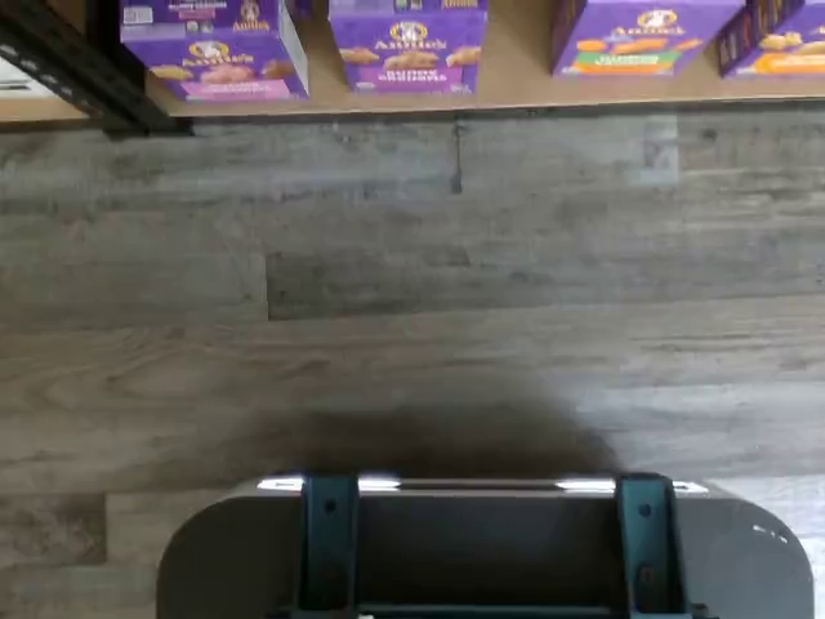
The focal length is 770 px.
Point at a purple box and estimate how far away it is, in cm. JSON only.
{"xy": [215, 50], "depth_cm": 70.9}
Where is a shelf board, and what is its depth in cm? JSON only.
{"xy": [517, 80], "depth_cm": 87.4}
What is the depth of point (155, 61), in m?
0.73
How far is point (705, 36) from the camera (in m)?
0.76
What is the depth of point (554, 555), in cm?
59.7
